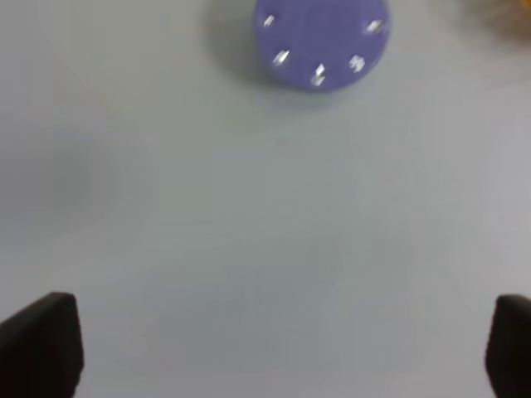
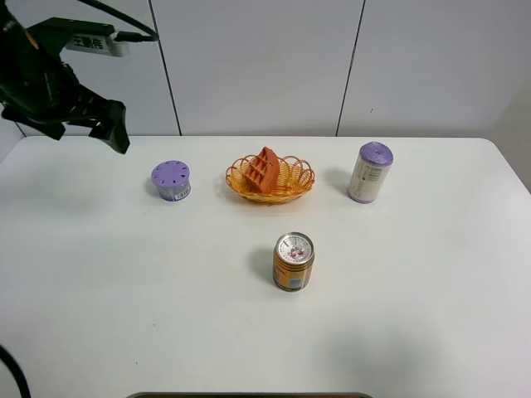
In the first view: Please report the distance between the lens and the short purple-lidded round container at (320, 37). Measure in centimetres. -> The short purple-lidded round container at (320, 37) sits about 29.9 cm away.
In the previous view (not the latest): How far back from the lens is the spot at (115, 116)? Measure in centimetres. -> Approximately 32.9 cm.
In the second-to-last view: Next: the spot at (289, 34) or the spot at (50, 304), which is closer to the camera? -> The spot at (50, 304), it seems.
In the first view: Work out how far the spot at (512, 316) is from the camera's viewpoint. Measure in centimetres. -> It's roughly 11.3 cm from the lens.
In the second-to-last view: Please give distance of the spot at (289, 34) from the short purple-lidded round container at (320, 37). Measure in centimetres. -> 1.8 cm or so.
